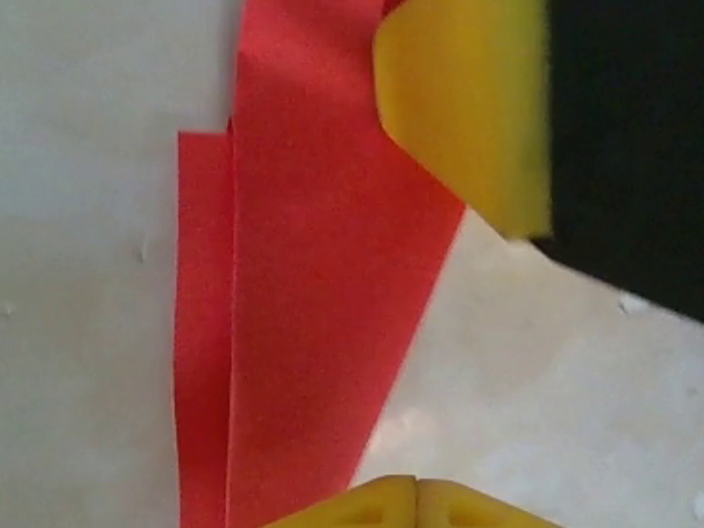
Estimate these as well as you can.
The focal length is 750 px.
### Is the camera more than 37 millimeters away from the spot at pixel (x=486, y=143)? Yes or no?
yes

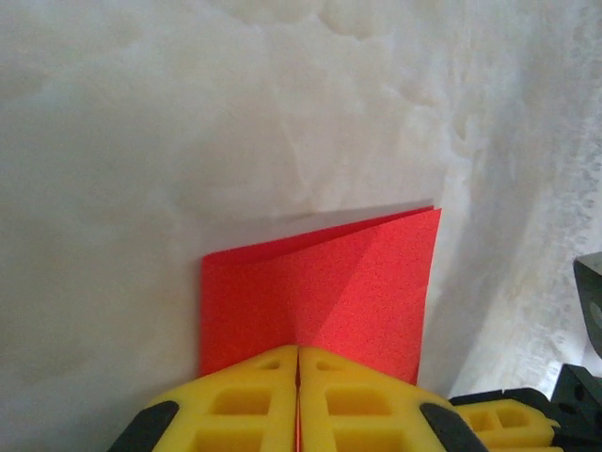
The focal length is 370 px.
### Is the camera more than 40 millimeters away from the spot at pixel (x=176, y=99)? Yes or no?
yes

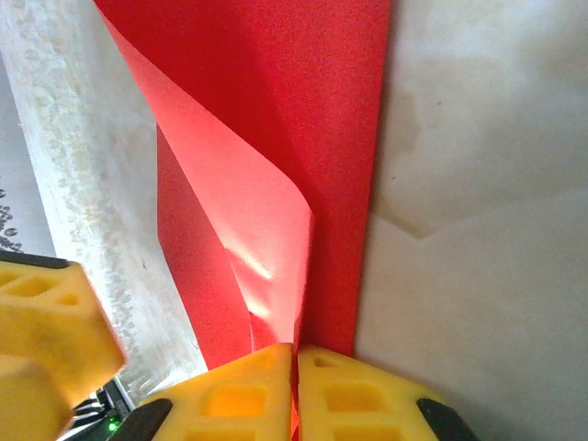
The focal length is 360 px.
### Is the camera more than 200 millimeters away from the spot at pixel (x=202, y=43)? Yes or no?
no

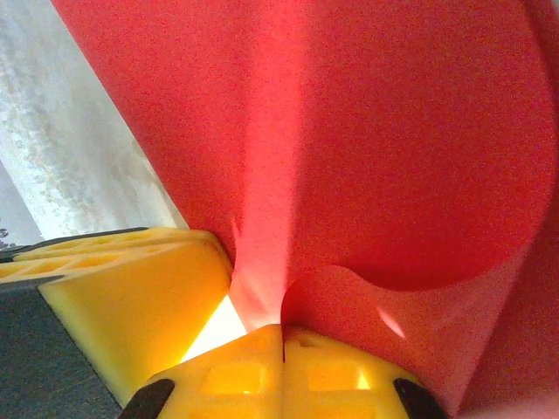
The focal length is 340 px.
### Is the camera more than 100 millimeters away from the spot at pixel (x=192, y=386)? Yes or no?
no

